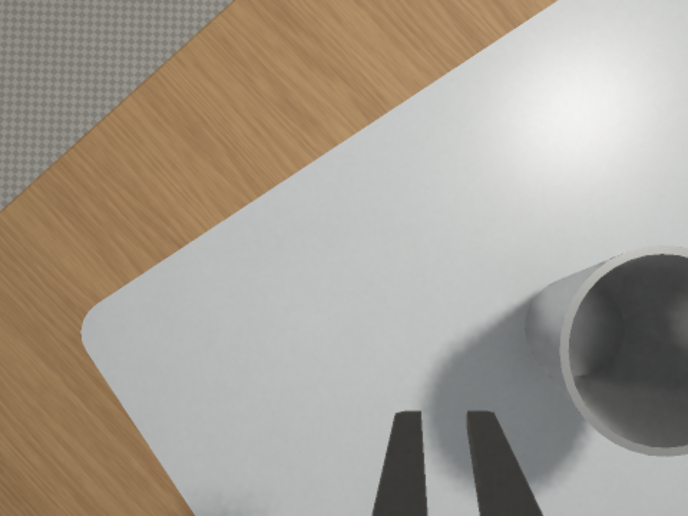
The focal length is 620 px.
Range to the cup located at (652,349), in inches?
10.5 inches
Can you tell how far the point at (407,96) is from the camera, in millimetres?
306 millimetres
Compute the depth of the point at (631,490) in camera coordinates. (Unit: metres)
0.294 metres
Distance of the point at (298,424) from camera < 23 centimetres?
no
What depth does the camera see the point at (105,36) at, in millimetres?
1186 millimetres
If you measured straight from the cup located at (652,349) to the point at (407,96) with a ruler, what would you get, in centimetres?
16.3 centimetres
